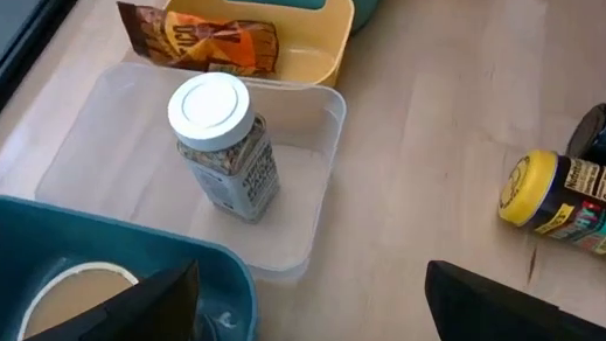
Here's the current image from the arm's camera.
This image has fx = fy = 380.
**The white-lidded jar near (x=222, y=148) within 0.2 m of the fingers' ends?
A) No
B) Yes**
B

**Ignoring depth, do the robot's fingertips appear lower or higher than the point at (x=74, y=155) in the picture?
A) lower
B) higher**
A

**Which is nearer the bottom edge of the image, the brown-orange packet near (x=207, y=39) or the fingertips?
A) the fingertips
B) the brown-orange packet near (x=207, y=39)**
A

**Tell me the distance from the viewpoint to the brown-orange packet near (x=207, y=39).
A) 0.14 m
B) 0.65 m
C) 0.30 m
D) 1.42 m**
C

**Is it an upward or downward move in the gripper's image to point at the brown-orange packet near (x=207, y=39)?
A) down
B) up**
B

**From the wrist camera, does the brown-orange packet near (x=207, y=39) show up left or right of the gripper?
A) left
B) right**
A

